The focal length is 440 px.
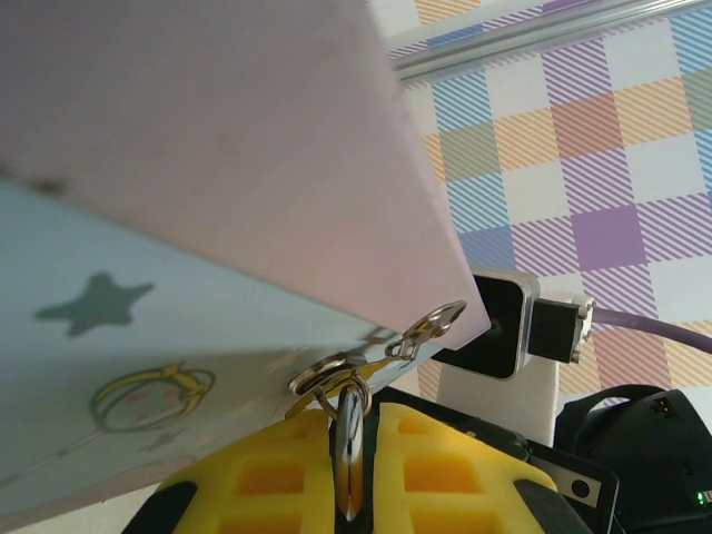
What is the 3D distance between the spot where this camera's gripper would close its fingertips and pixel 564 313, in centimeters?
11.6

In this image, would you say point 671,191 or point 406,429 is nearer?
point 406,429

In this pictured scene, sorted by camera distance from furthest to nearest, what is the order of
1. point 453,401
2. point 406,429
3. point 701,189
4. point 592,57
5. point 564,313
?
point 592,57 > point 701,189 > point 453,401 > point 564,313 > point 406,429

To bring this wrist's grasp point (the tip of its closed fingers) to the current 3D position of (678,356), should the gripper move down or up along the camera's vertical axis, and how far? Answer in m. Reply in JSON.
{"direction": "down", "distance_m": 0.087}

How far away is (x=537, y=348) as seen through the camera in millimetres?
178

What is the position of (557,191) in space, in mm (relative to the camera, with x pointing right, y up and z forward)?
(320, 118, 669)

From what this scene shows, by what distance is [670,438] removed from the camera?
205 mm

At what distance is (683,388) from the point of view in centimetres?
59.0

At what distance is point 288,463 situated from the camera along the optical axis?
6.9 cm

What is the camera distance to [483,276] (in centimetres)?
18.1

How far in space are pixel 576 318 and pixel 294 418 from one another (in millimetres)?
132

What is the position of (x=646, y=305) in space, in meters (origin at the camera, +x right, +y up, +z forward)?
(0.423, -0.053, 0.616)

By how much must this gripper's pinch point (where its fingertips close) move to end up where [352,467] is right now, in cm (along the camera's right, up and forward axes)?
(0.0, 0.2, -2.0)

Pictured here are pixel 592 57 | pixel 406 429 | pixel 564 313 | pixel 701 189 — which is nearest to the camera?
pixel 406 429

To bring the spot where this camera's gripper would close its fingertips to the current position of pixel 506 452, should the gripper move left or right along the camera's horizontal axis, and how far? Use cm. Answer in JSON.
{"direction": "right", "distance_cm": 5.6}

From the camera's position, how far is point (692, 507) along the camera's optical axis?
7.61 inches

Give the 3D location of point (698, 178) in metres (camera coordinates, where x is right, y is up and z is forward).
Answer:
(0.491, 0.126, 0.608)

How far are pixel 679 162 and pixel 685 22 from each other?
0.208 m

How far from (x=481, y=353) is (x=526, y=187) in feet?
1.879

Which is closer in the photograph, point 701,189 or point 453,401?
point 453,401

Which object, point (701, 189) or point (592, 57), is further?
point (592, 57)

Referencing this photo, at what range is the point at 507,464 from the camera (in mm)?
66

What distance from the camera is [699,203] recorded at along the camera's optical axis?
605 millimetres

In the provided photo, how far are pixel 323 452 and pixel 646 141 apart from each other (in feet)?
2.450

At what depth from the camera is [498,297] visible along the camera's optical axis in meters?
0.178

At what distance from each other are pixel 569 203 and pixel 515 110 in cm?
17.3

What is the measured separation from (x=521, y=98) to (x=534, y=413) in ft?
2.127
